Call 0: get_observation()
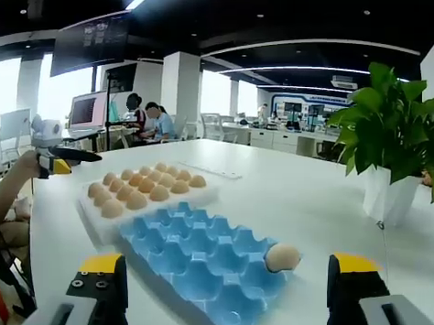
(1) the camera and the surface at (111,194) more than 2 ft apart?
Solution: No.
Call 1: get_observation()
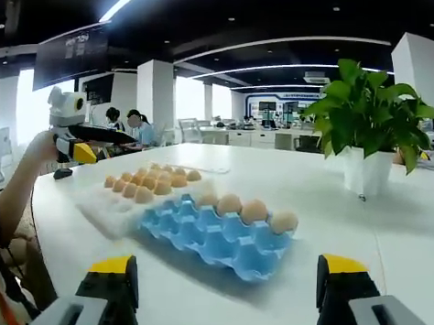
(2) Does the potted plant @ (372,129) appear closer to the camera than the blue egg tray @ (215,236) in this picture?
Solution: No.
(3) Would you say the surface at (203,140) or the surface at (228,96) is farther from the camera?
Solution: The surface at (228,96).
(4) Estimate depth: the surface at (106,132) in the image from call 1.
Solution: 1.1 ft.
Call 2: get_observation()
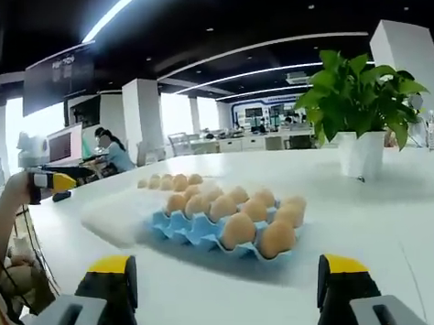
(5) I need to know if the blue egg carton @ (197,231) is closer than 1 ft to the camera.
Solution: Yes.
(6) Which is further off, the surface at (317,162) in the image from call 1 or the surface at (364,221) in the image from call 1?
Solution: The surface at (317,162) in the image from call 1.
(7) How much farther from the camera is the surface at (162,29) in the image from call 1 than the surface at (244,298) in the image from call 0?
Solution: 8.6 ft.
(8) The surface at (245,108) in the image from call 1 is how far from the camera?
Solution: 19.1 ft.
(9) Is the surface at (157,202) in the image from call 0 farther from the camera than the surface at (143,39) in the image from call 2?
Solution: No.
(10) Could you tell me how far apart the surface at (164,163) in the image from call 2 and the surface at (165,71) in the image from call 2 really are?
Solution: 12.5 ft.
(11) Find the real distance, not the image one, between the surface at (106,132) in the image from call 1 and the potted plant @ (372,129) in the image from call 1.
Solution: 1.8 ft.
